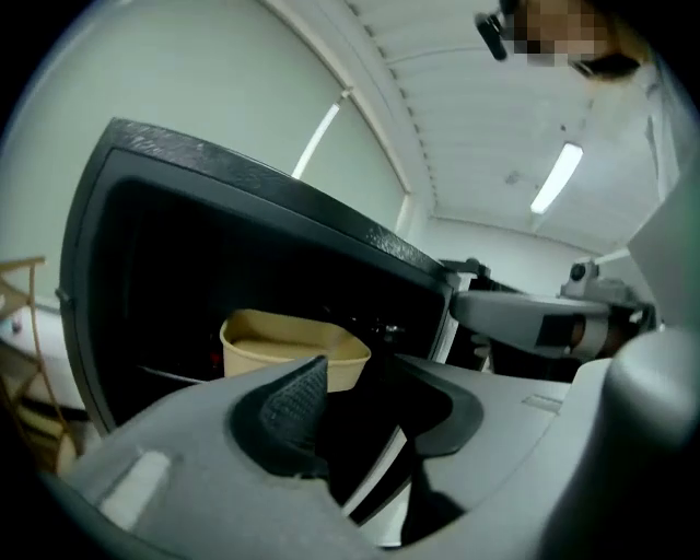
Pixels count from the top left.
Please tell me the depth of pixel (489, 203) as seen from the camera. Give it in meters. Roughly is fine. 2.17m
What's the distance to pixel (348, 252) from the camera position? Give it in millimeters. 112mm
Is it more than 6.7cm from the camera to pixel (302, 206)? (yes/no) yes
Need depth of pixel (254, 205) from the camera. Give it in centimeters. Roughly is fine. 8cm
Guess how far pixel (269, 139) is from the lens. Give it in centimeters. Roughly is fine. 75cm
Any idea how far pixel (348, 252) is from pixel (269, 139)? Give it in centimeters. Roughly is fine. 114cm
